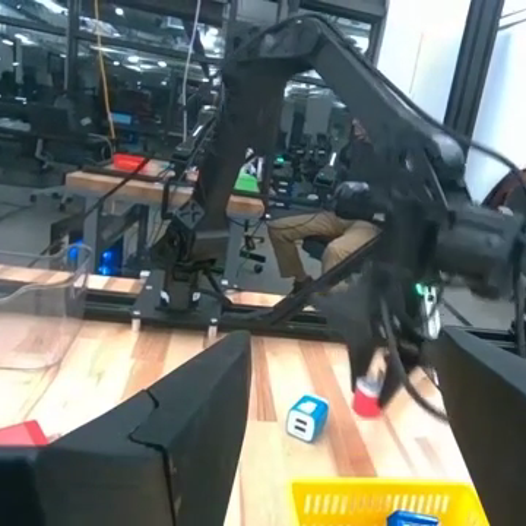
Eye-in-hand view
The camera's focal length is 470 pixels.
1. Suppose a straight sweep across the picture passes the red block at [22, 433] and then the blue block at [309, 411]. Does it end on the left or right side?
Right.
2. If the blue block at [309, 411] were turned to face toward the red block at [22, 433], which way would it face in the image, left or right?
Left.
